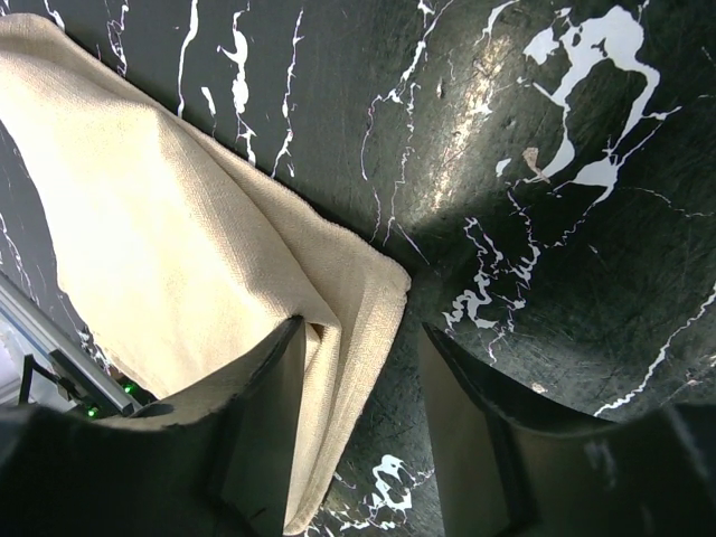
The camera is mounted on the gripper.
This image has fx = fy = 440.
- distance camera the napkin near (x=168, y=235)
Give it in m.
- About 0.216m
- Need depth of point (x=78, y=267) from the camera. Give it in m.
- About 0.318m
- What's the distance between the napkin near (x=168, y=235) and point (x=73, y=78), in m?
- About 0.084m
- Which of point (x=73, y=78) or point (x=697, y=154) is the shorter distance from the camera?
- Point (x=697, y=154)
